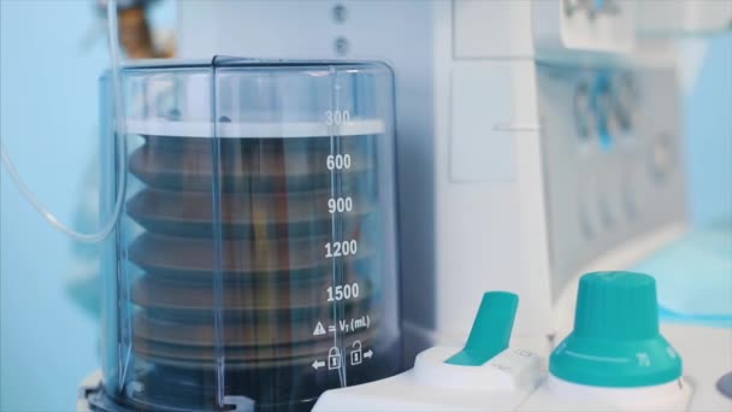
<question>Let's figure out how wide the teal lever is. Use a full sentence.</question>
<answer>To grasp the teal lever, the gripper must open about 0.019 meters.</answer>
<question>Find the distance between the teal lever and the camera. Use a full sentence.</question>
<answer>The camera sees the teal lever at a depth of 0.704 meters.</answer>
